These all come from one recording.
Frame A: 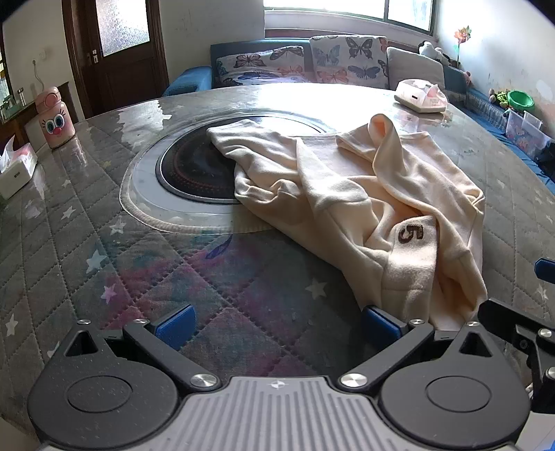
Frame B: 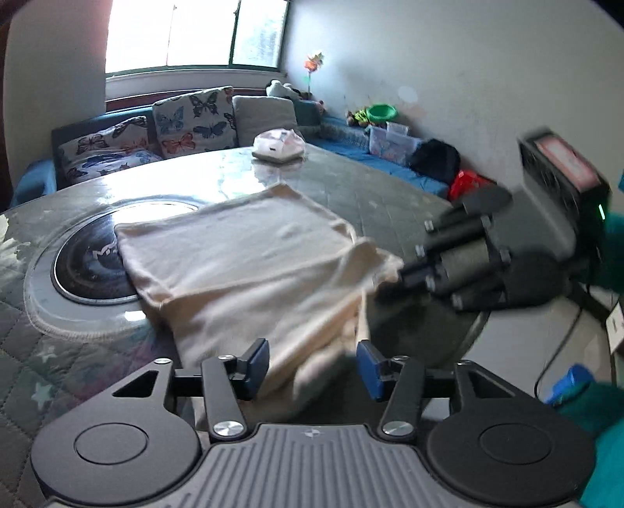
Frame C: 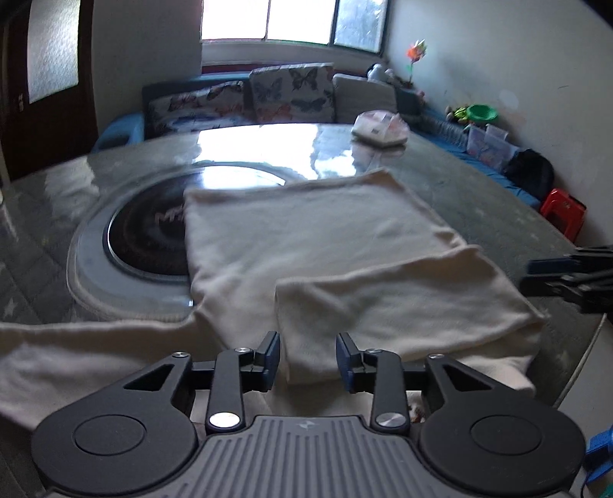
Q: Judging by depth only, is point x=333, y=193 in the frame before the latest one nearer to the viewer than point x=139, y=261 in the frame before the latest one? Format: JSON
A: {"estimate": false}
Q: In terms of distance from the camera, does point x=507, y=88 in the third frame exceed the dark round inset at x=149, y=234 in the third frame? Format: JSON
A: {"estimate": true}
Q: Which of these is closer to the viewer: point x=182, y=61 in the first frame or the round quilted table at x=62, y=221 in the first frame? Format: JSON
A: {"estimate": "round quilted table at x=62, y=221 in the first frame"}
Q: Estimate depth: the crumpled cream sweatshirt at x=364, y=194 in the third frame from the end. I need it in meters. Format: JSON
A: {"estimate_m": 0.186}
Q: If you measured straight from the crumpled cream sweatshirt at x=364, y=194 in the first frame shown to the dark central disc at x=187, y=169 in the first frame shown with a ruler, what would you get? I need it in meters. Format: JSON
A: {"estimate_m": 0.212}
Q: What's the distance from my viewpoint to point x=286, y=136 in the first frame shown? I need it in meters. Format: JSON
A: {"estimate_m": 0.313}
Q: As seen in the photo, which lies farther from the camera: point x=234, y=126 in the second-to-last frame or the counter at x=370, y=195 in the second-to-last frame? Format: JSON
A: {"estimate": "point x=234, y=126 in the second-to-last frame"}
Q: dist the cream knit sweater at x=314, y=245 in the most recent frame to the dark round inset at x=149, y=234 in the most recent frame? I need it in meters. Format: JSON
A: {"estimate_m": 0.173}
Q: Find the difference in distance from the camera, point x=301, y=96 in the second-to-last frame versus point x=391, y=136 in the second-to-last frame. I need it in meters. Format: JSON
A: {"estimate_m": 0.471}
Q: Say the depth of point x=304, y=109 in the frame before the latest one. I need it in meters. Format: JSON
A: {"estimate_m": 2.369}
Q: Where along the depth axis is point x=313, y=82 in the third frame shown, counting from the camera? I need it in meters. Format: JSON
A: {"estimate_m": 1.671}
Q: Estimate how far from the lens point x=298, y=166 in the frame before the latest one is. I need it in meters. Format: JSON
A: {"estimate_m": 0.628}
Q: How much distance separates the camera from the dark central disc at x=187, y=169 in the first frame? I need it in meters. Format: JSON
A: {"estimate_m": 0.291}
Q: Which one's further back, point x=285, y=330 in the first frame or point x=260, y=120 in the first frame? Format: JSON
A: {"estimate": "point x=260, y=120 in the first frame"}
